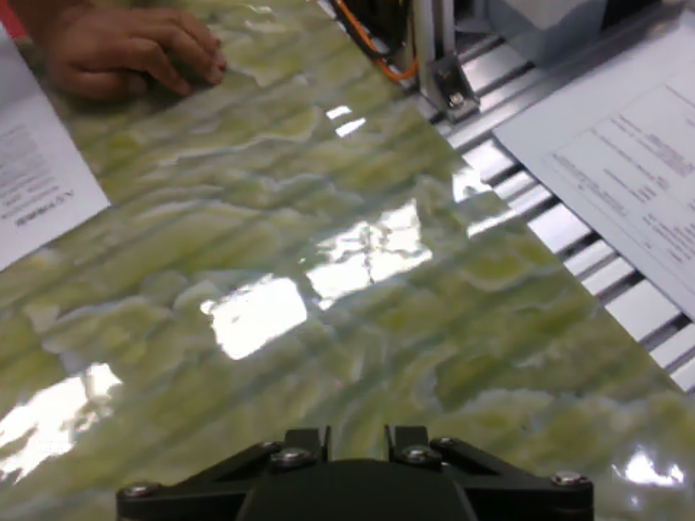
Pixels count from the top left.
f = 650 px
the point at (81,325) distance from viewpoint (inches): 18.6
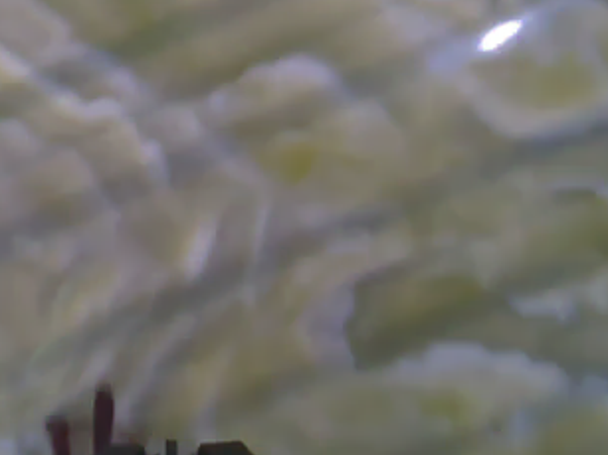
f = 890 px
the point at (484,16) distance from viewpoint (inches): 11.2
